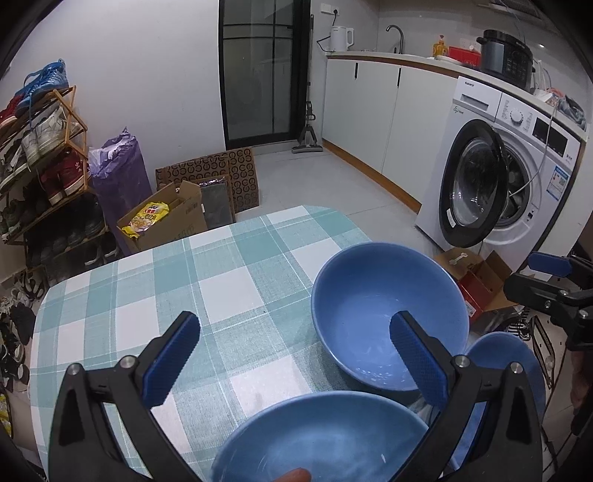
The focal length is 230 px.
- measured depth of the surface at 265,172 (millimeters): 1520
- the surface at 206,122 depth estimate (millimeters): 885
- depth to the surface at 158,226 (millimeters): 648
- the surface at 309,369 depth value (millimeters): 229
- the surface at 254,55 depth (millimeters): 1198
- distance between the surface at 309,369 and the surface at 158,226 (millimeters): 656
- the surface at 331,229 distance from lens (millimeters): 403
